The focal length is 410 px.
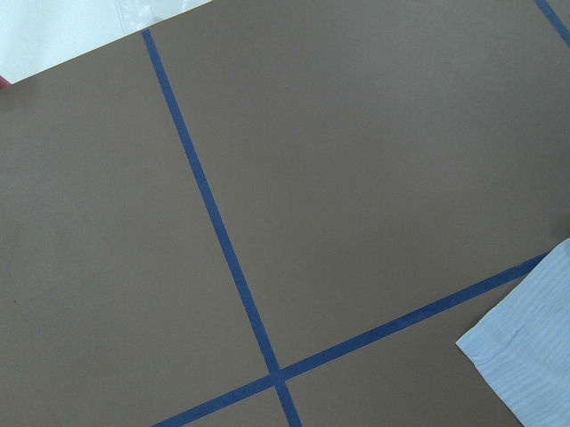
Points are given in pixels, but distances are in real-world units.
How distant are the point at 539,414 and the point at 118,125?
0.47 meters

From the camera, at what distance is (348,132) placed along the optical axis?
1.352ft

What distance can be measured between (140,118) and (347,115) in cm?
21.7

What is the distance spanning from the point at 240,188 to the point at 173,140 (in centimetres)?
9.0

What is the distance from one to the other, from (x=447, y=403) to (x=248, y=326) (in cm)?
17.9

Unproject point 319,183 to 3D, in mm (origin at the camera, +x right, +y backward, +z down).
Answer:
(33, -401, -31)

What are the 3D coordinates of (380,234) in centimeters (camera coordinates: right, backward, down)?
(8.8, -38.3, 1.7)

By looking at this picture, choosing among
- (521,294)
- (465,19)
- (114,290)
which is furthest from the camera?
(465,19)

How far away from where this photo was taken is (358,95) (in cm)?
42.1

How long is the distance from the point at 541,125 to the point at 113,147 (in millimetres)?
426

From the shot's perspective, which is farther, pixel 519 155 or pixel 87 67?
pixel 87 67

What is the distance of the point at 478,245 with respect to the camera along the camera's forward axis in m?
0.37

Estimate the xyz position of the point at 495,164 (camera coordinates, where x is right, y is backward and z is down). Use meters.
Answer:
(0.198, -0.391, -0.049)

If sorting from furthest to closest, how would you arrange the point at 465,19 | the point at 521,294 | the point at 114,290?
the point at 465,19 → the point at 114,290 → the point at 521,294

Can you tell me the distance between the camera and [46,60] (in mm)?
540

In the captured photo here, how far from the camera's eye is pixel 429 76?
16.55 inches

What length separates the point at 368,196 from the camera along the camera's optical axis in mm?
393

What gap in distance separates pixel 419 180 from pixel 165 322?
0.27m

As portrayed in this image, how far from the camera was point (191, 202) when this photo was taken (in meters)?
0.41

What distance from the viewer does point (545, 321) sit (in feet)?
1.15

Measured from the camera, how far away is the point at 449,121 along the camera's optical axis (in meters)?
0.41

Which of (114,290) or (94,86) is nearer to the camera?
(114,290)

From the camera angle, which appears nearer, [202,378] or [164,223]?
[202,378]
